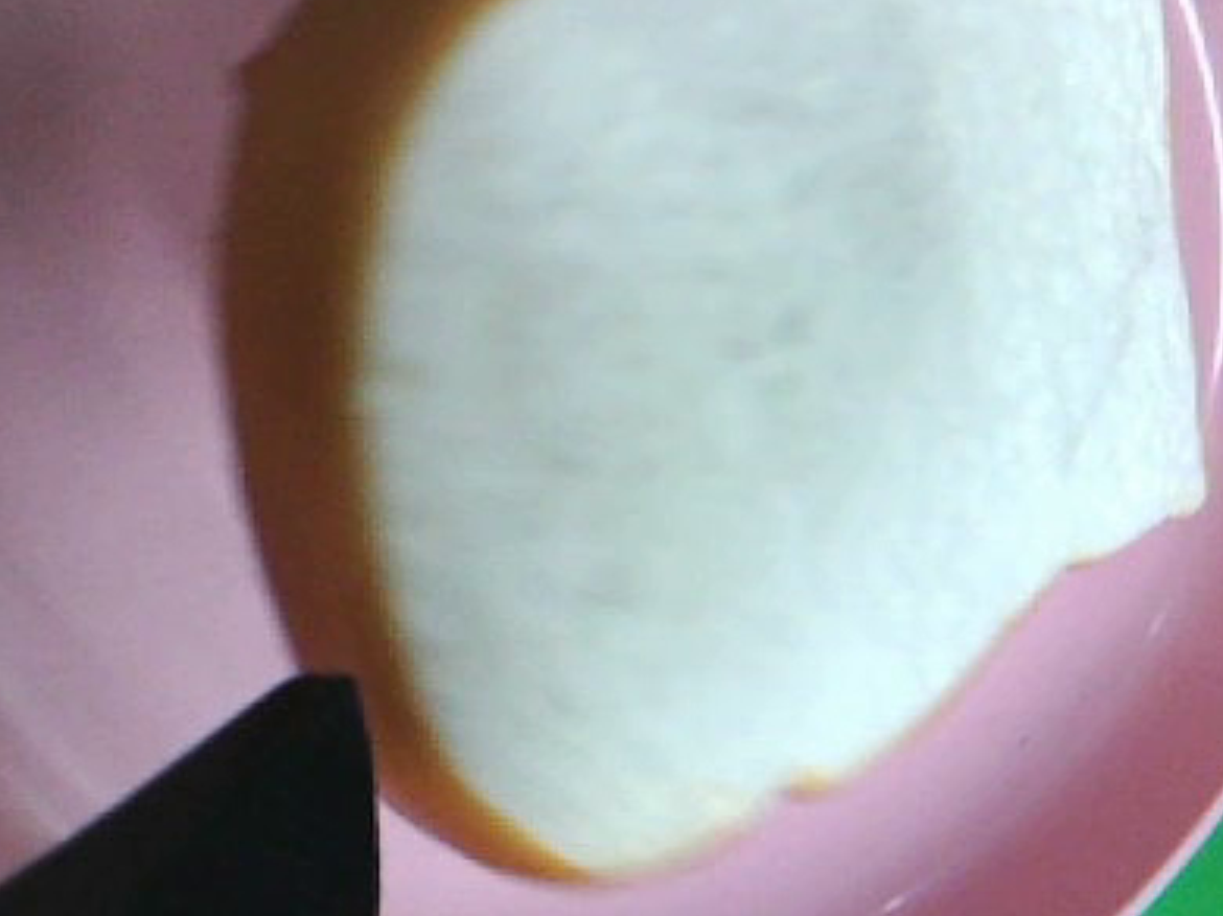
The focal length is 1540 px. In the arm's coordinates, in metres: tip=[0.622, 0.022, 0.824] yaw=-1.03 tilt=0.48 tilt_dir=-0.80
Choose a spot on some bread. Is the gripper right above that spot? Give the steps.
Bread: pixel (704, 305)
Where the gripper would land: (590, 540)
Error right in the picture ≈ 0.014 m
Error up in the picture ≈ 0.024 m
Picture right, in the arm's axes = (cos(yaw), sin(yaw)) = (cos(-1.03), sin(-1.03)) = (0.515, -0.857)
Picture up, in the arm's axes = (-sin(yaw), cos(yaw)) = (0.857, 0.515)
Move = error right × picture right + error up × picture up = 0.014 × (0.515, -0.857) + 0.024 × (0.857, 0.515) = (0.028, 0.000) m
Goal = tip + move = (0.622, 0.022) + (0.028, 0.000) = (0.650, 0.022) m
Length of the move = √(0.028² + 0.000²) = 0.028 m
Lined up (within 0.02 m)? 0.028 ≥ 0.02, so no
